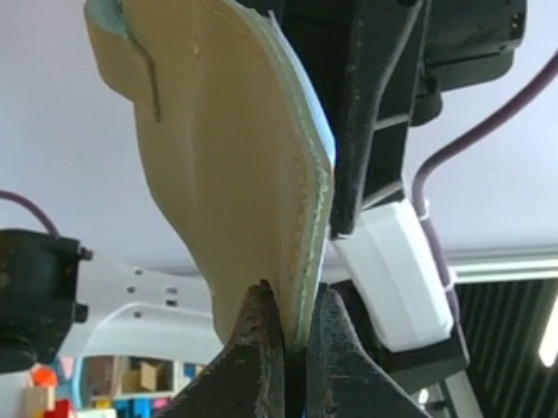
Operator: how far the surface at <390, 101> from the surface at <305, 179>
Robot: 13.5 centimeters
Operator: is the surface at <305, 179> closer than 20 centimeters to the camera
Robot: yes
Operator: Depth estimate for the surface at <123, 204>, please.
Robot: 84.1 centimeters
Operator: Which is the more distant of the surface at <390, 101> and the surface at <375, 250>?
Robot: the surface at <375, 250>
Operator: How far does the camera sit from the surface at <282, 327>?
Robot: 11.6 centimeters
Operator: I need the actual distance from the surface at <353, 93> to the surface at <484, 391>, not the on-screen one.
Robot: 459.4 centimeters
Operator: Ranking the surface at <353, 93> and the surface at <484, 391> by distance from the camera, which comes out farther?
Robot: the surface at <484, 391>
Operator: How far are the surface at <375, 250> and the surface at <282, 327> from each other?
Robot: 34.2 centimeters
